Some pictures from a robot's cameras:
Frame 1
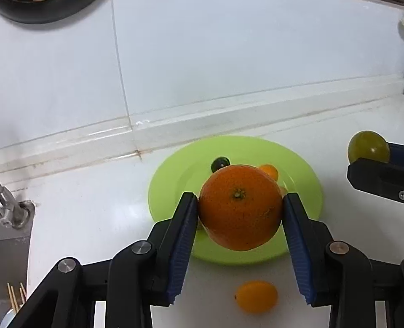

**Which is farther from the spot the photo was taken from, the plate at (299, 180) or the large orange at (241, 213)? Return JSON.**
{"estimate": "plate"}

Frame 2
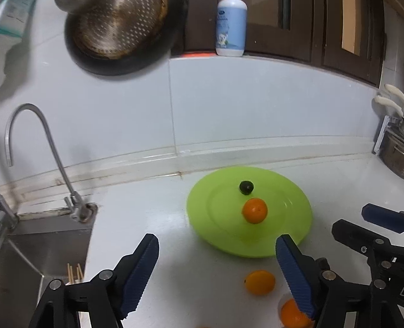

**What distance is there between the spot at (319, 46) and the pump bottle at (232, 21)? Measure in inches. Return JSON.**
{"estimate_in": 11.1}

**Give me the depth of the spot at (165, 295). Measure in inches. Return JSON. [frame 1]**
{"estimate_in": 2.8}

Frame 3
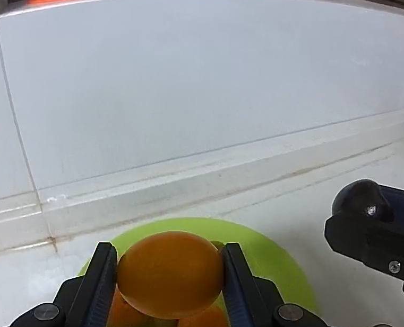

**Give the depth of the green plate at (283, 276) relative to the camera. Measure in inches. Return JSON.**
{"estimate_in": 11.4}

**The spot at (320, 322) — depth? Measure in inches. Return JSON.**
{"estimate_in": 2.8}

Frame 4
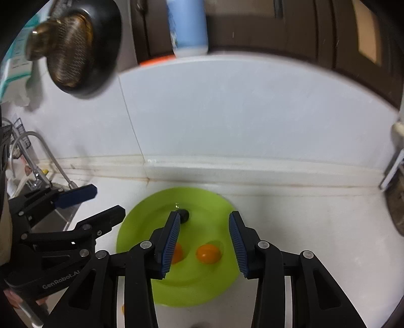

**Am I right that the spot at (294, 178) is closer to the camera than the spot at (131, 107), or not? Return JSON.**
{"estimate": false}

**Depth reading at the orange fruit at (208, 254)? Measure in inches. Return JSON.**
{"estimate_in": 7.9}

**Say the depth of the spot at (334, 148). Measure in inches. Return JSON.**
{"estimate_in": 9.4}

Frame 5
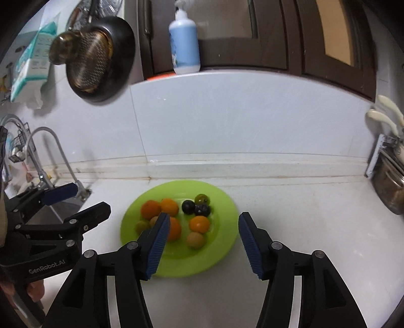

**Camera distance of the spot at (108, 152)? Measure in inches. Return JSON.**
{"estimate_in": 15.2}

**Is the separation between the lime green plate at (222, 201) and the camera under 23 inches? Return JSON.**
{"estimate": true}

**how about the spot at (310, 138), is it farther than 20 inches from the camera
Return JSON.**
{"estimate": false}

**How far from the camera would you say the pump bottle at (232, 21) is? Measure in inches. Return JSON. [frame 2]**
{"estimate_in": 11.5}

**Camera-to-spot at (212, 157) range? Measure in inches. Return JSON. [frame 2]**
{"estimate_in": 16.7}

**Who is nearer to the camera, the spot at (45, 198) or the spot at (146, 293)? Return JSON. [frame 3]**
{"estimate": "spot at (146, 293)"}

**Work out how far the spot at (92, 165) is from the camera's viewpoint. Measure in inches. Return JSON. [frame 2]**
{"estimate_in": 15.2}

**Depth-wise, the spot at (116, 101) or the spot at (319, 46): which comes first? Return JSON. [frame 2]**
{"estimate": "spot at (116, 101)"}

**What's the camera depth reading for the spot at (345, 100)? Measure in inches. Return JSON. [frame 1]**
{"estimate_in": 19.3}

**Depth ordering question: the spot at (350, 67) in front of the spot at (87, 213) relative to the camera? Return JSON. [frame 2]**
{"estimate": false}

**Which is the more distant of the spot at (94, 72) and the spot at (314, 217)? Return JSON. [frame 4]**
{"estimate": "spot at (314, 217)"}

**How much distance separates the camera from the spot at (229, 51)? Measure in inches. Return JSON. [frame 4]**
{"estimate_in": 8.1}

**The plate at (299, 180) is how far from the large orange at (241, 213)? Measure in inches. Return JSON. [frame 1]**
{"estimate_in": 9.7}

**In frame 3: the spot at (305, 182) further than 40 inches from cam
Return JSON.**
{"estimate": false}

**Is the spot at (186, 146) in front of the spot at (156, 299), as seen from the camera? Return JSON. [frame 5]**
{"estimate": false}

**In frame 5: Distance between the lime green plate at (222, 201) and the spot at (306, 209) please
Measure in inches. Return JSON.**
{"estimate_in": 7.2}

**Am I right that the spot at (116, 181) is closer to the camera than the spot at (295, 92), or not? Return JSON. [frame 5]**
{"estimate": false}

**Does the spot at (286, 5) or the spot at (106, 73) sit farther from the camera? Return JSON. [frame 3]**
{"estimate": "spot at (286, 5)"}

